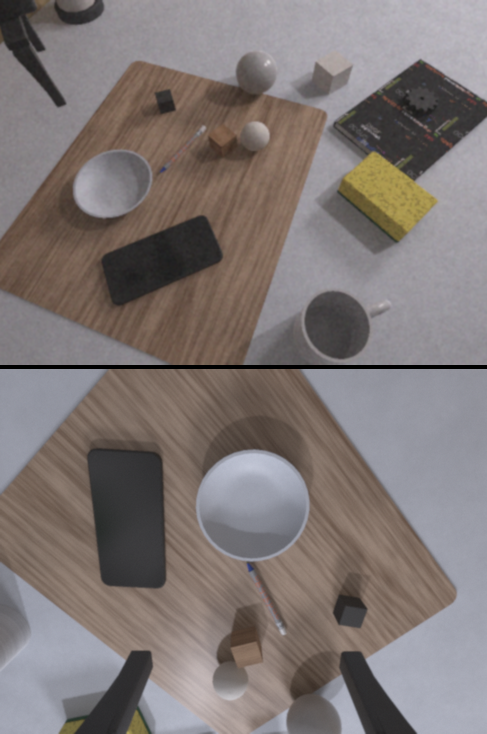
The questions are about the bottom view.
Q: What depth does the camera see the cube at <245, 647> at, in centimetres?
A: 34.3 cm, roughly.
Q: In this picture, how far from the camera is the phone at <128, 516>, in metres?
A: Around 0.311 m.
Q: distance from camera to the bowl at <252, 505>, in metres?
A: Somewhere near 0.312 m.
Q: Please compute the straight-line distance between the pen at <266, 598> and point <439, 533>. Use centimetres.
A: They're about 19.8 cm apart.
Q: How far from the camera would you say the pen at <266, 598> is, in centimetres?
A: About 34.7 cm from the camera.
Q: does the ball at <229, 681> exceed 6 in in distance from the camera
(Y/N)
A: Y
